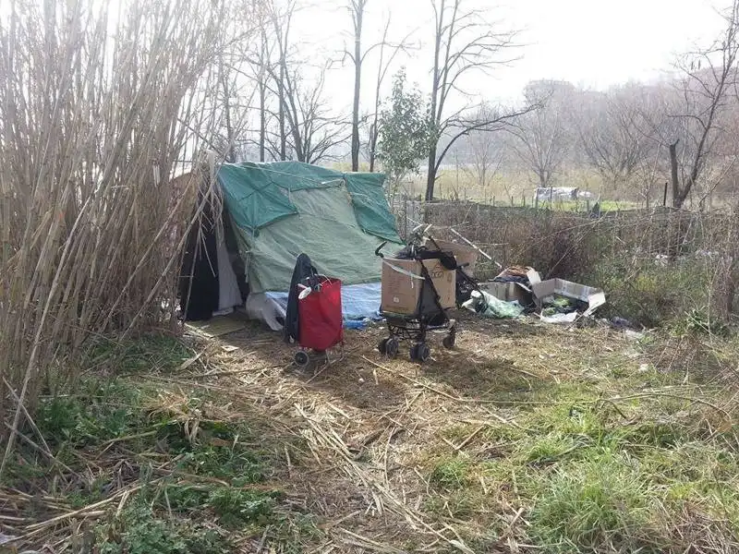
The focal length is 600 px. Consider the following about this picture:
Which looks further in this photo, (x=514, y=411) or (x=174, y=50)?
(x=514, y=411)

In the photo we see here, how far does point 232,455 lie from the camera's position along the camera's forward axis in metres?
3.15

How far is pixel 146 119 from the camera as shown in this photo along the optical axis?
3465 mm

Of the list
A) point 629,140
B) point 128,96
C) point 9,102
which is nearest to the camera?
point 9,102

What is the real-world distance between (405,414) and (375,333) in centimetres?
221

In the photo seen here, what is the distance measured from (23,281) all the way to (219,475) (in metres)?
1.27

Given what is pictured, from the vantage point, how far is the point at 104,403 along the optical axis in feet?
10.7

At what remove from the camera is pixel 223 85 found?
169 inches

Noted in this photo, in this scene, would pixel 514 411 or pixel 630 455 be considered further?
pixel 514 411

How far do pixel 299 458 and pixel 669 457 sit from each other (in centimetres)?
202

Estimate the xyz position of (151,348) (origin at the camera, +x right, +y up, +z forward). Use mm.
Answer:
(-1824, -598, 4977)

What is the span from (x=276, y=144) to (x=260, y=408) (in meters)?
16.6

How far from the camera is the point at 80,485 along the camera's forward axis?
8.74ft

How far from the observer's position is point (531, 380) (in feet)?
16.0

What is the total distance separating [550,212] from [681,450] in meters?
5.90

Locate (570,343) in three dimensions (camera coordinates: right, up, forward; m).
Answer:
(2.05, -0.68, 6.09)

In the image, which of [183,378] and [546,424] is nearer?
[546,424]

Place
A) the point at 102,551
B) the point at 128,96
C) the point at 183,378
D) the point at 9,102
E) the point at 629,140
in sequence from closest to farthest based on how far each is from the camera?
the point at 102,551 < the point at 9,102 < the point at 128,96 < the point at 183,378 < the point at 629,140

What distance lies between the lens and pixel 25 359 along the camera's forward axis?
2729mm

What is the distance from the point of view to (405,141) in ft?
43.9

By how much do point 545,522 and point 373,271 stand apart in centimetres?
500

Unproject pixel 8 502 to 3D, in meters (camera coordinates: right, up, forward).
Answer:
(-1.47, -0.92, 2.43)

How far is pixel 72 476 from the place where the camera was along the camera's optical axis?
2.70 m
